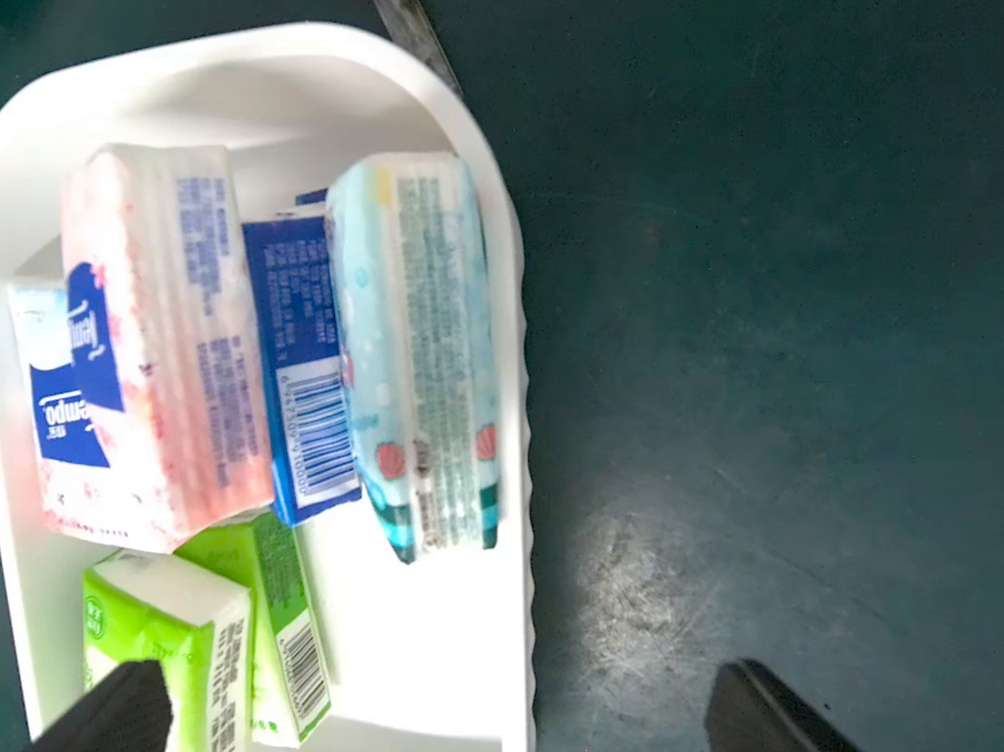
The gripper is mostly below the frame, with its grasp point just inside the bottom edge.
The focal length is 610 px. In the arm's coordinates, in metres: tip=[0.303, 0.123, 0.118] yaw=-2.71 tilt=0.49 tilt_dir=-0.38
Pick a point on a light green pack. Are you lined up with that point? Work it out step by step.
Light green pack: at (251, 553)
Spot straight below the gripper: (515, 577)
Gap right in the picture ≈ -0.096 m
Gap up in the picture ≈ -0.023 m, after correcting for the viewing angle (in raw pixels, the point is above the landing spot)
Picture right, in the arm's axes = (cos(yaw), sin(yaw)) = (cos(-2.71), sin(-2.71)) = (-0.908, -0.418)
Picture up, in the arm's axes = (-sin(yaw), cos(yaw)) = (0.418, -0.908)
Move = gap right × picture right + gap up × picture up = -0.096 × (-0.908, -0.418) + (-0.023) × (0.418, -0.908) = (0.078, 0.061) m
Target = tip + move = (0.303, 0.123) + (0.078, 0.061) = (0.381, 0.184) m
Length of the move = √(0.078² + 0.061²) = 0.099 m
Lined up (within 0.02 m)? 0.099 ≥ 0.02, so no
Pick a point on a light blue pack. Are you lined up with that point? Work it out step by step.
Light blue pack: at (402, 207)
Spot straight below the gripper: (515, 577)
Gap right in the picture ≈ -0.018 m
Gap up in the picture ≈ 0.075 m
Picture right, in the arm's axes = (cos(yaw), sin(yaw)) = (cos(-2.71), sin(-2.71)) = (-0.908, -0.418)
Picture up, in the arm's axes = (-sin(yaw), cos(yaw)) = (0.418, -0.908)
Move = gap right × picture right + gap up × picture up = -0.018 × (-0.908, -0.418) + 0.075 × (0.418, -0.908) = (0.048, -0.061) m
Target = tip + move = (0.303, 0.123) + (0.048, -0.061) = (0.351, 0.062) m
Length of the move = √(0.048² + (-0.061)²) = 0.078 m
Lined up (within 0.02 m)? 0.078 ≥ 0.02, so no
